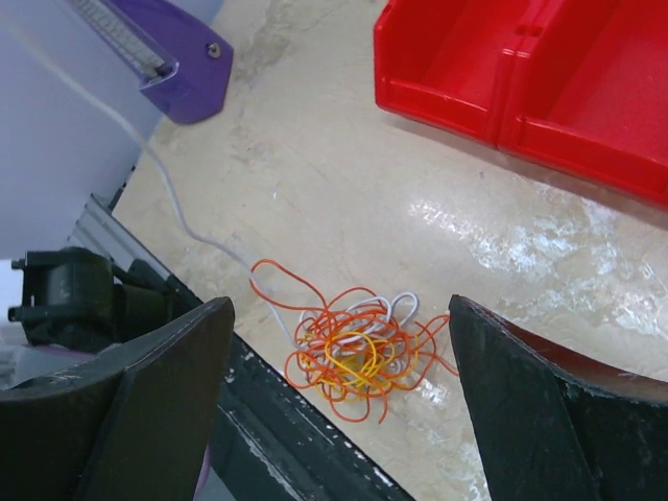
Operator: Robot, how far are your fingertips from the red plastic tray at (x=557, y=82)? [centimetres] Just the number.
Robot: 25.7
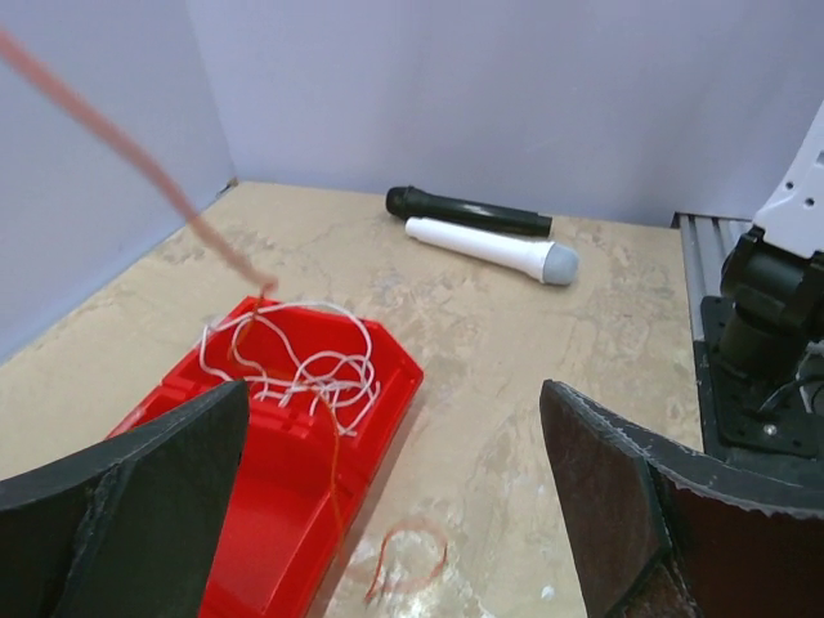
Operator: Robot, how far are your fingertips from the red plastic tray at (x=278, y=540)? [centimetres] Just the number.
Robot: 28.3
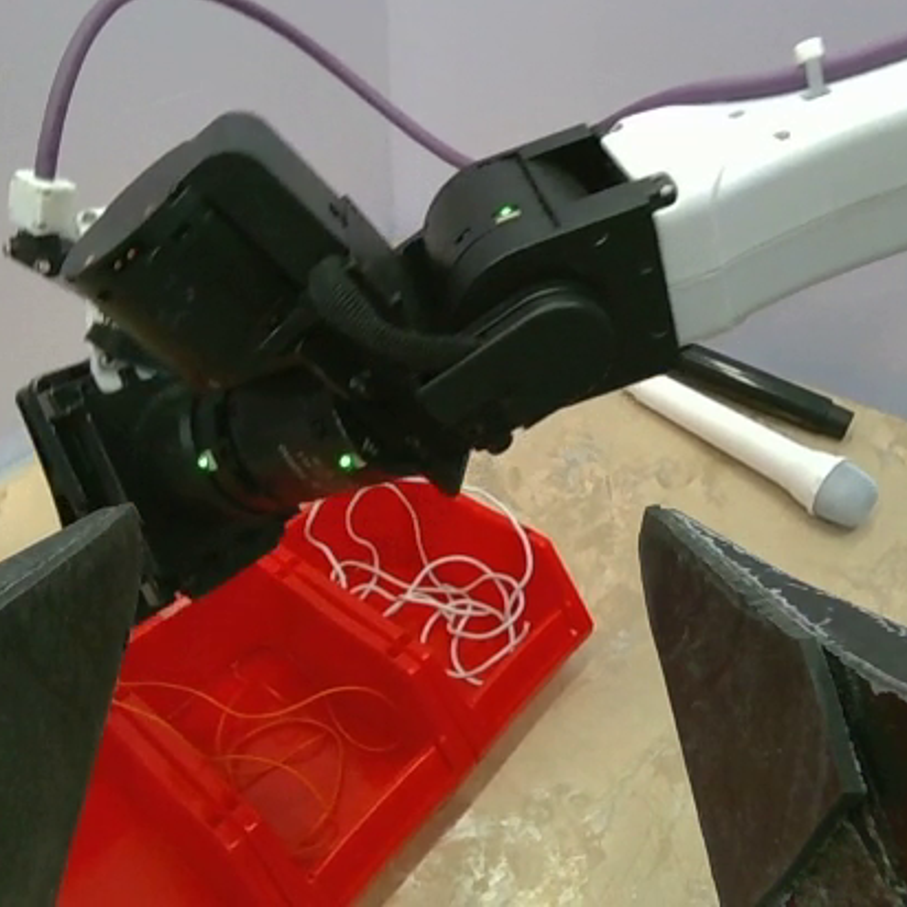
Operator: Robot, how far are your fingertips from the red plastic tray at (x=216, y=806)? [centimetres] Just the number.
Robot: 31.3
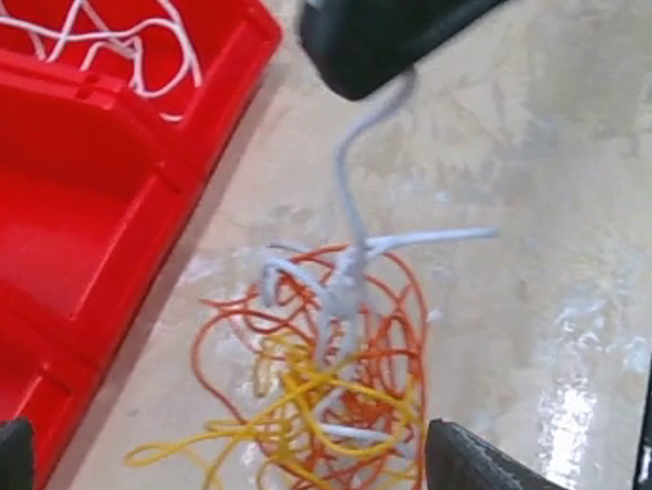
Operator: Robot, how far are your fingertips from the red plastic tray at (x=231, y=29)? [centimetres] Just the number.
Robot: 35.9
